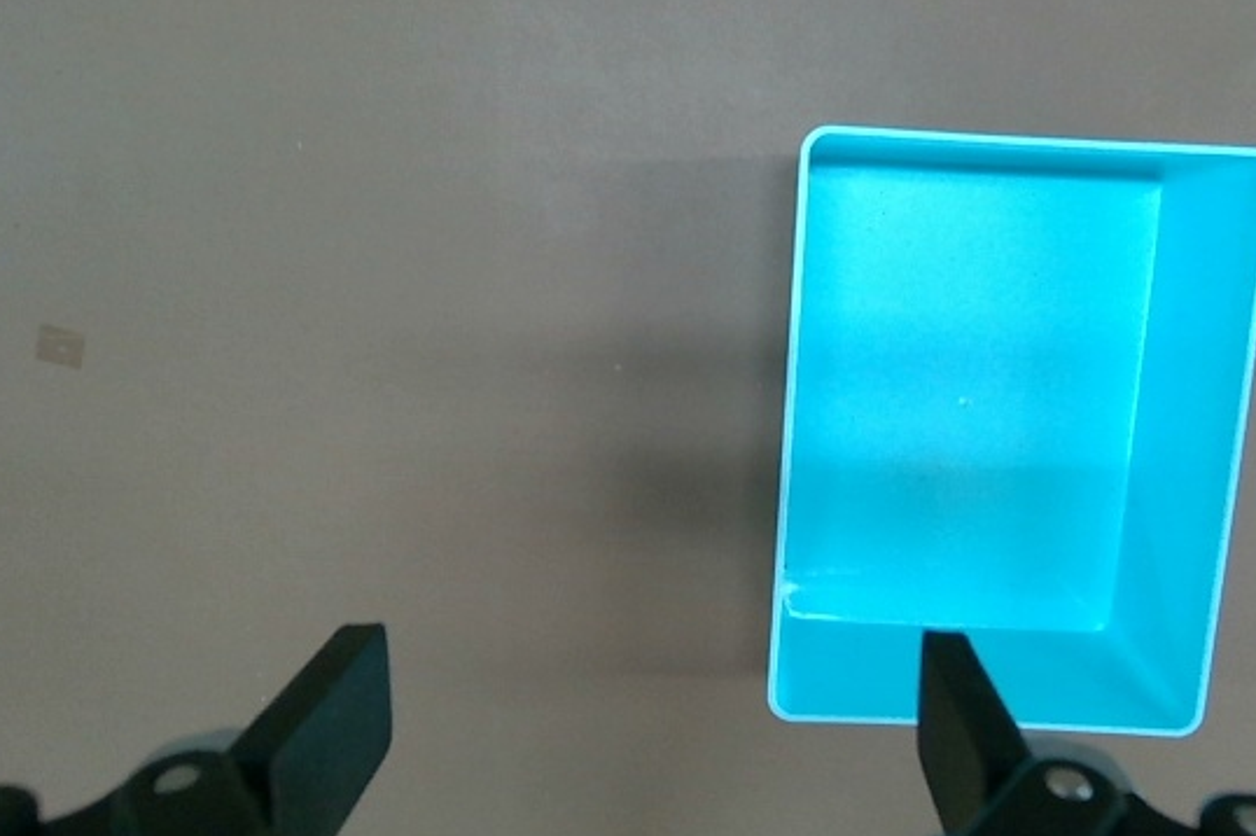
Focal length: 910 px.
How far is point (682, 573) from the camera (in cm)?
58.0
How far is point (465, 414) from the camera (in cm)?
56.7
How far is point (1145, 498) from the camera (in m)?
0.551
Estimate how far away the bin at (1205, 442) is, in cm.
50.4
